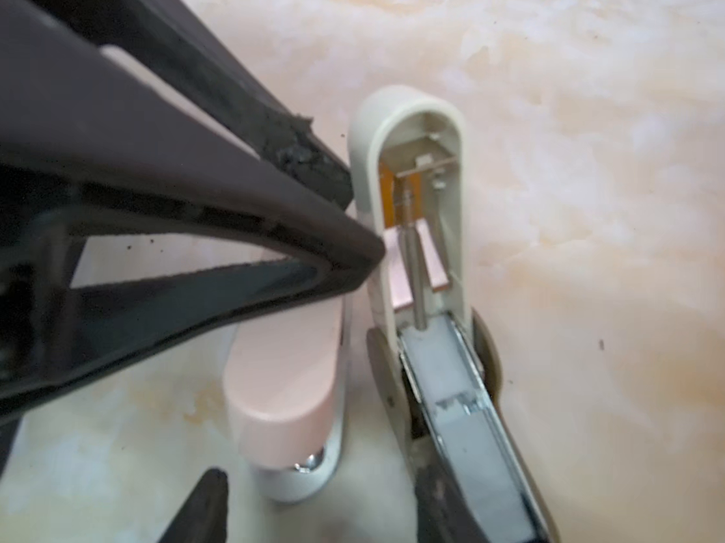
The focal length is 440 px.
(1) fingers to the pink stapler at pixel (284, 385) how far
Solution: It's 2.4 cm.
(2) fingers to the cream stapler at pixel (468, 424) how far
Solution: It's 3.9 cm.
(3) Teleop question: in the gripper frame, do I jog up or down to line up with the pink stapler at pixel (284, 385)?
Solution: Move up.
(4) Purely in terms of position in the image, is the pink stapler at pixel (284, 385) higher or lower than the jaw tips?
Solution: In the image, the pink stapler at pixel (284, 385) appears higher than the jaw tips.
